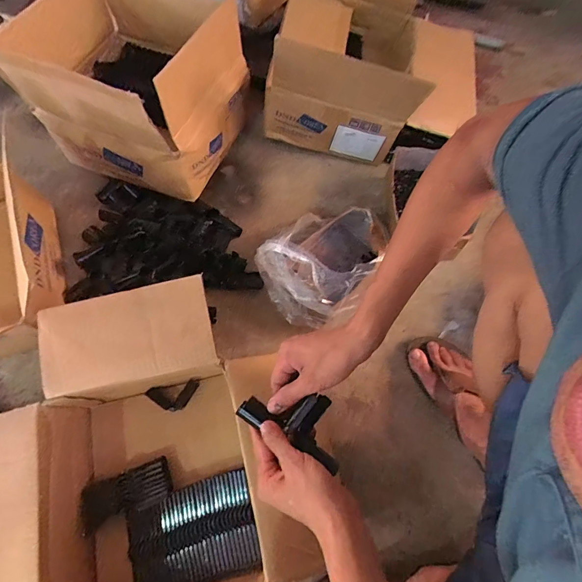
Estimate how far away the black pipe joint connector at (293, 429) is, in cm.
45.2
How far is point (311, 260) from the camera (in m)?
0.63
